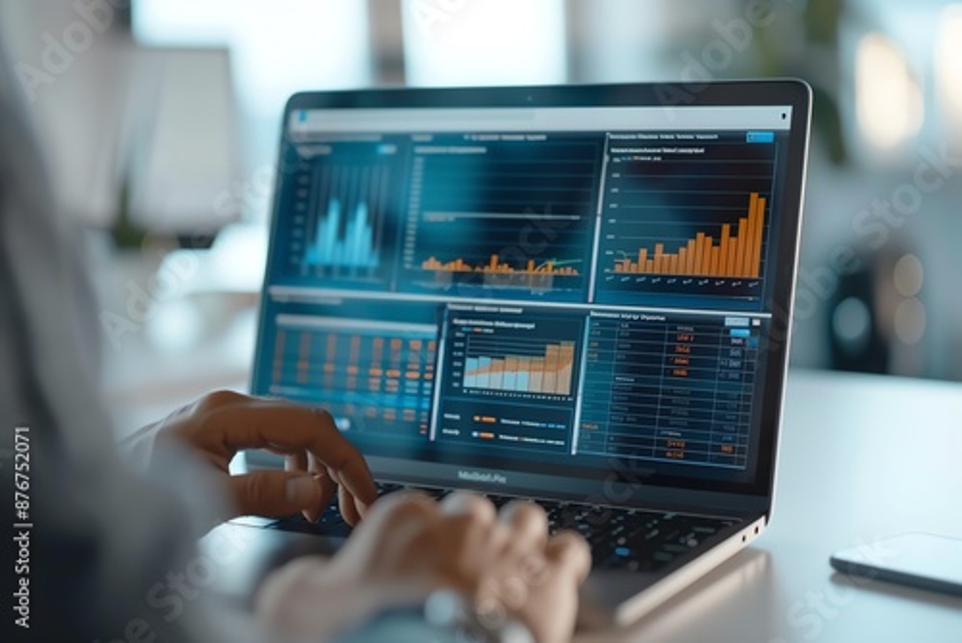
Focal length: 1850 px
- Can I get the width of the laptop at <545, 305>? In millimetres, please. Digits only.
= 310
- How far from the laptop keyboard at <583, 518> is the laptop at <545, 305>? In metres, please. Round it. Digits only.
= 0.15
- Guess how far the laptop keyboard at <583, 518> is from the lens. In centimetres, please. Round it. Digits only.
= 98
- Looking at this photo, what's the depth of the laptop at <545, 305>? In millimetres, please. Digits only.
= 1075
